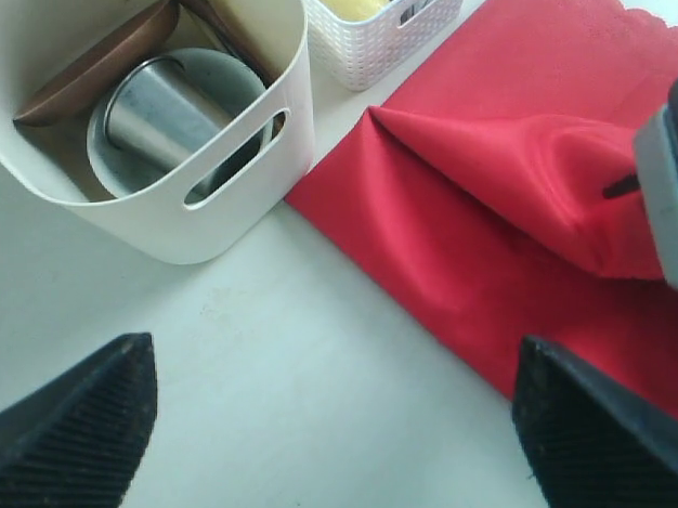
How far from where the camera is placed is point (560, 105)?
392mm

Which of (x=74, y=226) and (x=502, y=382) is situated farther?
(x=74, y=226)

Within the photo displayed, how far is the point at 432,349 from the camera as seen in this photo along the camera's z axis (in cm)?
36.8

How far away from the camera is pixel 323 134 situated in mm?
424

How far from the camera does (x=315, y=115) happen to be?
1.412 ft

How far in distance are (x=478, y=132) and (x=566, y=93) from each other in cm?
7.5

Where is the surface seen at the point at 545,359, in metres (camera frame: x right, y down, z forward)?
(0.040, 0.020, 0.106)

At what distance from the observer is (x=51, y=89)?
1.238ft

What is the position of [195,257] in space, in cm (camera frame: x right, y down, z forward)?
(-10.1, 0.2, 37.4)

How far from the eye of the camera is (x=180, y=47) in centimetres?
38.4

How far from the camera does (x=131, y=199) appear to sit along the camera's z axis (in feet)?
0.832

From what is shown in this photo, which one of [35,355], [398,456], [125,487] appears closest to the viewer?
[125,487]

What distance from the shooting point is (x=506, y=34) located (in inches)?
15.69

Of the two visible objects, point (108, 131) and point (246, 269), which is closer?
point (108, 131)

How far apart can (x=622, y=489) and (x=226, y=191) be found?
0.268m

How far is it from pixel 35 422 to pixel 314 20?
36.1 cm

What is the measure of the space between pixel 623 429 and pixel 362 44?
342 mm

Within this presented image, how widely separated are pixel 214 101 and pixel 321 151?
0.092m

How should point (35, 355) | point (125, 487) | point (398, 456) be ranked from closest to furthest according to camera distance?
point (125, 487)
point (398, 456)
point (35, 355)

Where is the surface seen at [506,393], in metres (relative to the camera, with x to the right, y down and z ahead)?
(0.108, 0.090, 0.351)

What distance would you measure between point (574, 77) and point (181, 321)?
34.0 cm

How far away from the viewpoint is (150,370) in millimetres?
116

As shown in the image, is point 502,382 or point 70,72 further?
point 70,72
